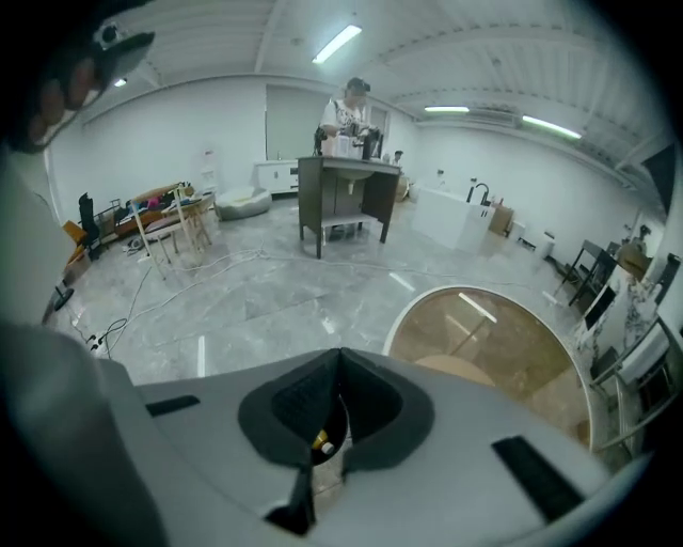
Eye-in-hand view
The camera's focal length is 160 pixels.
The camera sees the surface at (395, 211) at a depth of 286.2 centimeters.
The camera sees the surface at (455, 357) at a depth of 44.4 centimeters.
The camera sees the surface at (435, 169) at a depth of 408.6 centimeters.
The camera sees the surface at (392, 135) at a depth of 372.9 centimeters.
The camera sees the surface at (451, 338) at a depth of 42.1 centimeters.
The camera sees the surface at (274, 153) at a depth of 286.3 centimeters.
